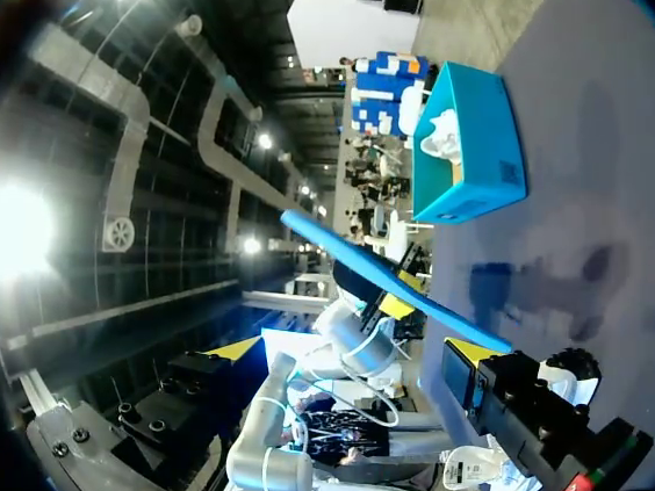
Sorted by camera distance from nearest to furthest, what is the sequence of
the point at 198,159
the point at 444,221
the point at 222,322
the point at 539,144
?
the point at 539,144 < the point at 444,221 < the point at 198,159 < the point at 222,322

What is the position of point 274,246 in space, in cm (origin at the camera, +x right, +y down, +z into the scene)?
(-157.1, 2.9, 715.8)

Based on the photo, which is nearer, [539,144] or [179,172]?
[539,144]

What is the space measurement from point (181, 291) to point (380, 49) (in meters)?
7.016

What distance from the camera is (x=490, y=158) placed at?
33.7 centimetres

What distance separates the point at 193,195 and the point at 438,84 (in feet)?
18.012

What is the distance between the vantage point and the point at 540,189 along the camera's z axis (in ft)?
0.941

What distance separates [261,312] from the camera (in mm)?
6524

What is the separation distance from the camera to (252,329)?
21.014 ft

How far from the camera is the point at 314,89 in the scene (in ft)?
19.929

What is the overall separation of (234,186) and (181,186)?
5.555 ft

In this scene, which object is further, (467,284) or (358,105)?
(358,105)

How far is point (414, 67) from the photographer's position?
8.873ft

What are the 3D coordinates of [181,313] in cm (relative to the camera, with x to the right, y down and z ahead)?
(-326.9, 146.0, 457.8)

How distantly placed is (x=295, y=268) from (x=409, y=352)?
4.093m

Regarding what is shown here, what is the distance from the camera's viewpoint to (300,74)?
5.645 m

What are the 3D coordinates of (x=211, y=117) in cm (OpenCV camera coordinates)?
(-271.1, -289.5, 459.8)

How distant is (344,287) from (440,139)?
18.09 inches

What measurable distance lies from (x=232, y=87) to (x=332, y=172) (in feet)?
12.026

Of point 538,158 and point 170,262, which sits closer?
point 538,158

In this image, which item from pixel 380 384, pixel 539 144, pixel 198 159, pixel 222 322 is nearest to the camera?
pixel 539 144

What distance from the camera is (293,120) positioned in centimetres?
690.4

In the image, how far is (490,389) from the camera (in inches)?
2.33
